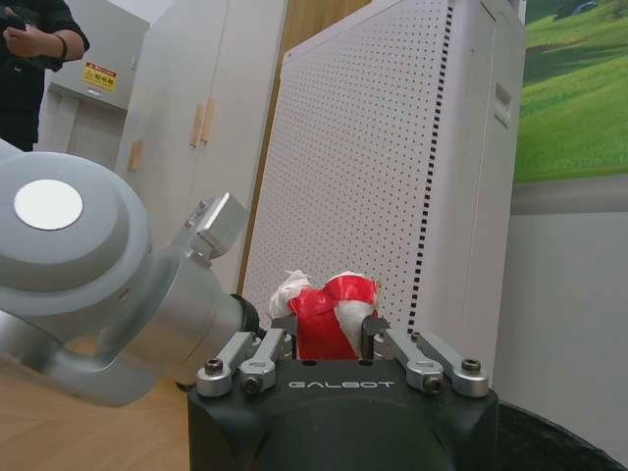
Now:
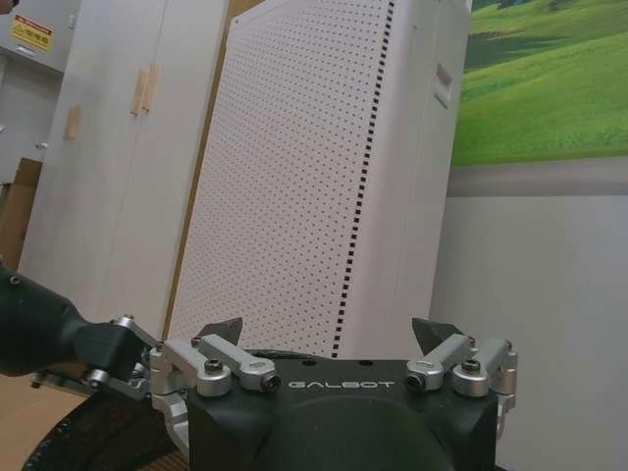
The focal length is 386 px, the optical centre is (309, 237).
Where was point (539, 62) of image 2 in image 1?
[604, 71]
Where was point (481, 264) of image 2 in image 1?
[549, 284]
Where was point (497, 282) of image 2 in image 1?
[569, 303]
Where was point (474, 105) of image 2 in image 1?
[533, 120]
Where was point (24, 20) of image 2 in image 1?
[93, 65]
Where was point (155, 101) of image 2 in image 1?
[213, 133]
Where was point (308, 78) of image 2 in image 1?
[364, 106]
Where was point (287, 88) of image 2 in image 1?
[343, 117]
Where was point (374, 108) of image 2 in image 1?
[434, 133]
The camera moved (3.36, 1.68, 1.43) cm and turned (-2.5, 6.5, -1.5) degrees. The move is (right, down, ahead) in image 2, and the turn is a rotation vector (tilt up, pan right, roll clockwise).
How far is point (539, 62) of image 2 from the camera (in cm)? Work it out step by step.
In image 1: (604, 71)
Lens distortion: small
Without the rotation = (604, 71) rotated by (2.5, -6.5, 1.5) degrees = (549, 71)
Disparity in x = 549 − 539 = 10 px
Pixels from centre = 549 − 309 = 240 px
Depth = (focal length × move right − pixels from centre × move ahead) ÷ disparity = (386 × 3.36 − 240 × 1.43) ÷ 10 = (1296.96 − 343.2) ÷ 10 = 953.76 ÷ 10 = 95.4 cm
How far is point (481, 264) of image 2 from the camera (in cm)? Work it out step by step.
In image 1: (549, 284)
Lens distortion: small
Without the rotation = (549, 284) rotated by (2.5, -6.5, 1.5) degrees = (490, 270)
Disparity in x = 490 − 481 = 9 px, too small to triangulate
Depth ≈ 95.1 cm
